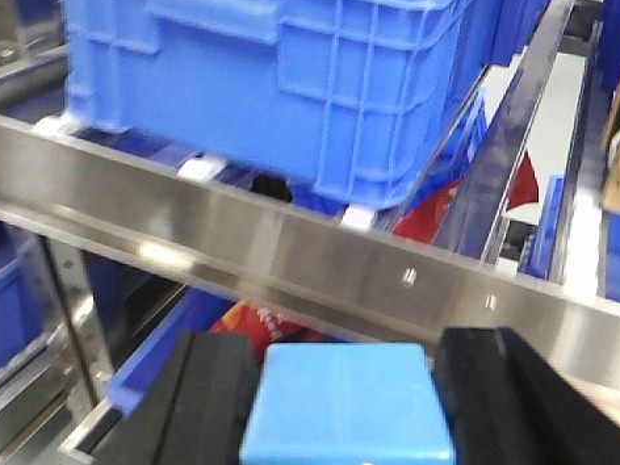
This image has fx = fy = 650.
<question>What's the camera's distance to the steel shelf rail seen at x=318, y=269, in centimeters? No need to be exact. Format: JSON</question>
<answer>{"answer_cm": 51}</answer>
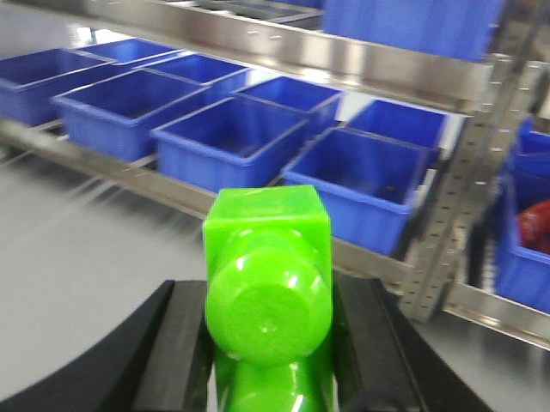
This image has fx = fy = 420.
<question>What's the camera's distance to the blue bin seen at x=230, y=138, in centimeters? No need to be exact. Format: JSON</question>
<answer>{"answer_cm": 170}</answer>
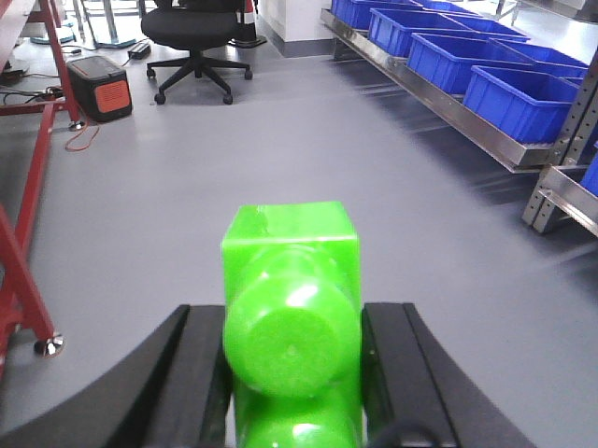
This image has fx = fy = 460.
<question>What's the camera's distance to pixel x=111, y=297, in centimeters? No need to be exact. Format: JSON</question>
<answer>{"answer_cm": 146}</answer>
